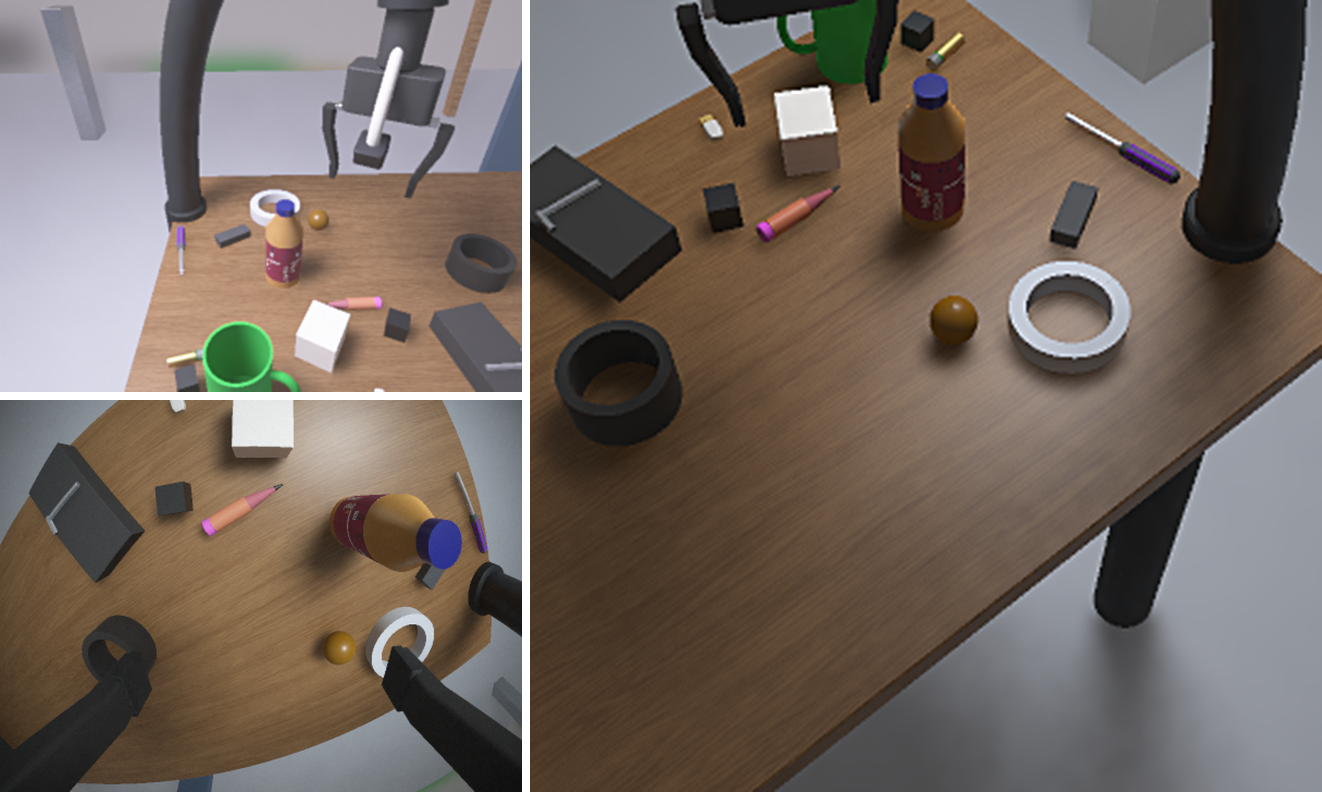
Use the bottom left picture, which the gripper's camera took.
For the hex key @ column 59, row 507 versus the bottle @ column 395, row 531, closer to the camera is the bottle.
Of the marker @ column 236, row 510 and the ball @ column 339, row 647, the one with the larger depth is the ball.
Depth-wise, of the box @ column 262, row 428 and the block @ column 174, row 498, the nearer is the box.
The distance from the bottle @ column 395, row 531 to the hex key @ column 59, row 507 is 32.8 cm.
